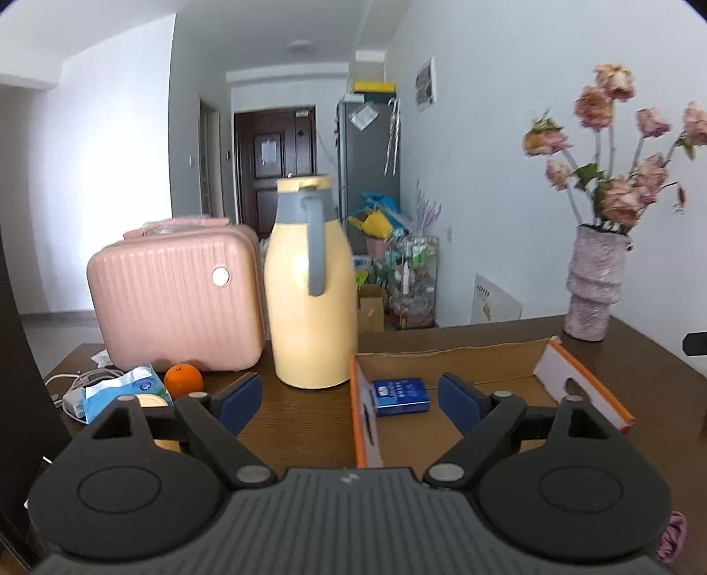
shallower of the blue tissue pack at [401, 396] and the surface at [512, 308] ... blue tissue pack at [401, 396]
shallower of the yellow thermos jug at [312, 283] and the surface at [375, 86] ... yellow thermos jug at [312, 283]
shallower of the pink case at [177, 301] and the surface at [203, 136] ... pink case at [177, 301]
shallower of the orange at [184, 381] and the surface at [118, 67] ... orange at [184, 381]
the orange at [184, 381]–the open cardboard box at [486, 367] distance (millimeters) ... 465
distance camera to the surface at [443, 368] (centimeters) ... 47.6
